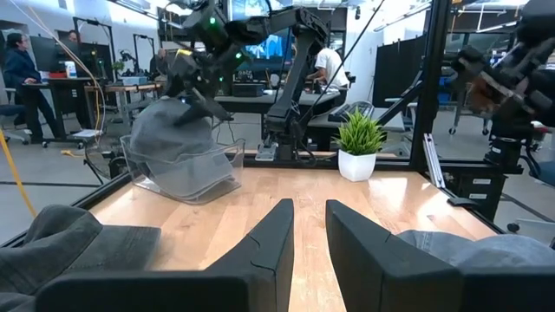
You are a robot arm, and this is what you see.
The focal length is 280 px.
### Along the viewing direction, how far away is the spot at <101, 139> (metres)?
3.380 m

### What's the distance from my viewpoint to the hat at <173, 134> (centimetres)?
56.4 cm

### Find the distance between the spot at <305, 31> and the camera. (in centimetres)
74.6 cm

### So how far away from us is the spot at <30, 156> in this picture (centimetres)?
325.6 cm

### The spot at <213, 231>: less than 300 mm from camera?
no

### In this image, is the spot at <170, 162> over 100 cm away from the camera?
no

